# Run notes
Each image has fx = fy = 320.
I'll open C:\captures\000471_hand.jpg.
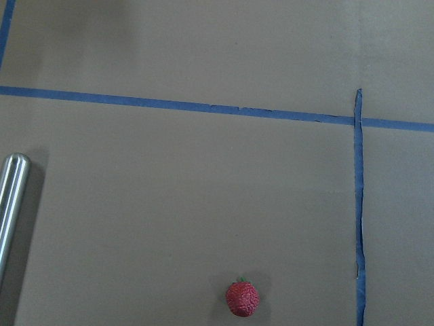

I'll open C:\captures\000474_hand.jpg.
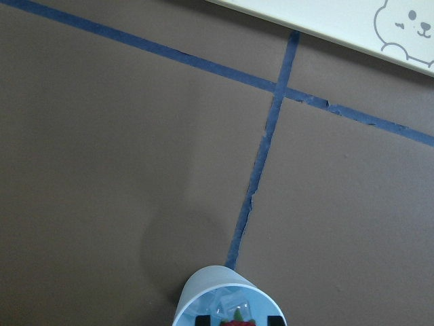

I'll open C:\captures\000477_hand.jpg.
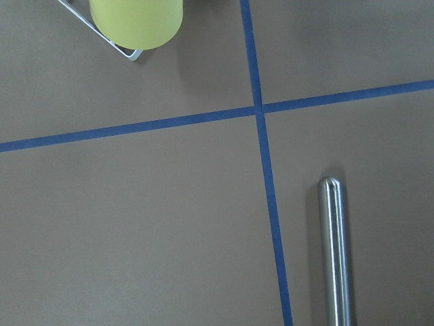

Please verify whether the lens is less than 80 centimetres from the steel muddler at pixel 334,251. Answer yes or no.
yes
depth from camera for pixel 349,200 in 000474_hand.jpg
30.1 centimetres
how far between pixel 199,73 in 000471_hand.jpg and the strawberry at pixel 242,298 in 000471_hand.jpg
23.6 centimetres
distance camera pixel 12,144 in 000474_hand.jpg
26.3 centimetres
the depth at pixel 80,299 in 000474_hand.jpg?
26.5 centimetres
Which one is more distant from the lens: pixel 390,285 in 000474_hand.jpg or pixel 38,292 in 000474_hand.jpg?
pixel 390,285 in 000474_hand.jpg
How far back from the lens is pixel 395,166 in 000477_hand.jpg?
34.8 centimetres
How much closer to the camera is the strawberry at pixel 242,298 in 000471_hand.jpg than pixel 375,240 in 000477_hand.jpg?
7.1 centimetres
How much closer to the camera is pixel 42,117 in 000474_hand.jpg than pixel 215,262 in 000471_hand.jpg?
4.8 centimetres
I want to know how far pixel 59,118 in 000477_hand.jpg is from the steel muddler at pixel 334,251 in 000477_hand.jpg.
33.6 centimetres
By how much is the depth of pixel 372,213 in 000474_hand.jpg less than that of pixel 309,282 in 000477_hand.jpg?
5.2 centimetres
